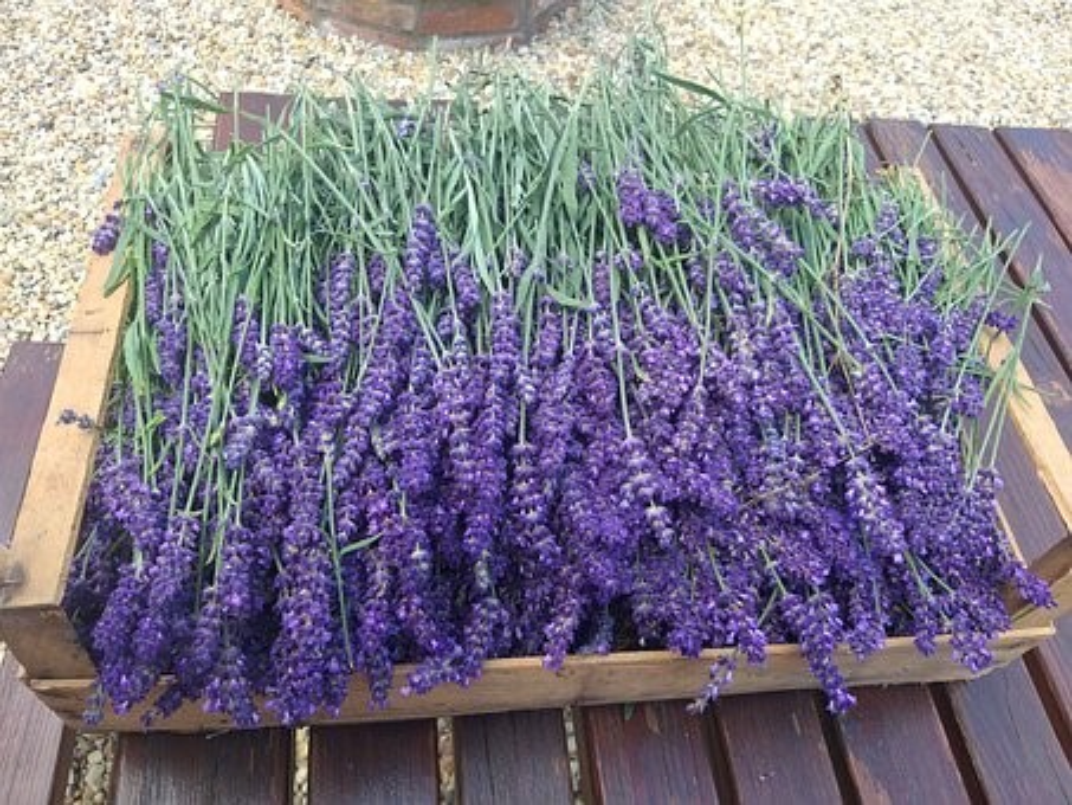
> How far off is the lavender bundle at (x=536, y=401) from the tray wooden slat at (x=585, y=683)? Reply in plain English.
I get 15.4 cm.
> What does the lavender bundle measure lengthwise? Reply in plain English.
About 48.8 cm.
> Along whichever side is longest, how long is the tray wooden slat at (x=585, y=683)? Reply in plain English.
Around 53.3 cm long.
